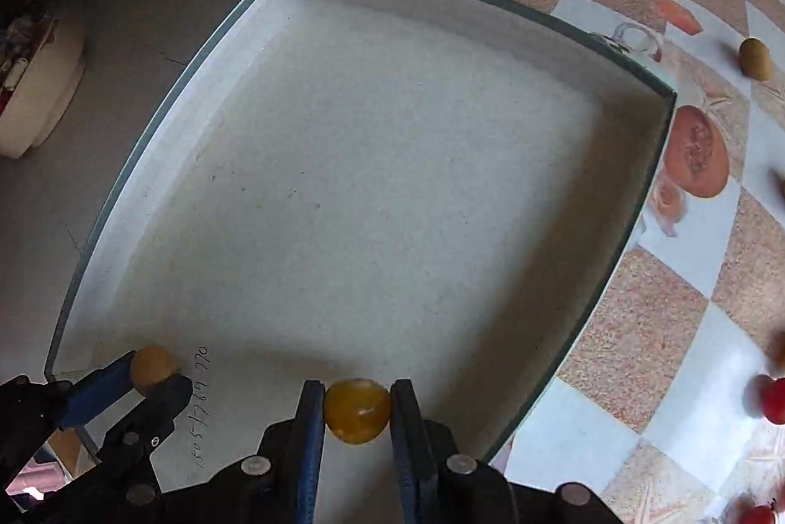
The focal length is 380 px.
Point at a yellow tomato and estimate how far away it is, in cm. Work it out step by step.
Pixel: (358, 411)
Endpoints: (357, 378), (357, 445)
Size in pixels = 445 - 378 = 67 px
Physical size ~ 2.1 cm
Depth = focal length * physical size / size in pixels = 380 * 2.1 / 67 = 11.9 cm
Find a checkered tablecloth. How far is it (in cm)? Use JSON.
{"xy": [662, 296], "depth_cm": 12.1}
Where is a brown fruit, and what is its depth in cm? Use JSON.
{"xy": [151, 364], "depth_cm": 16.2}
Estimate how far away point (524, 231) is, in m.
0.139
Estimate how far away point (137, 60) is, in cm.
115.6
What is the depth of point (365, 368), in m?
0.153
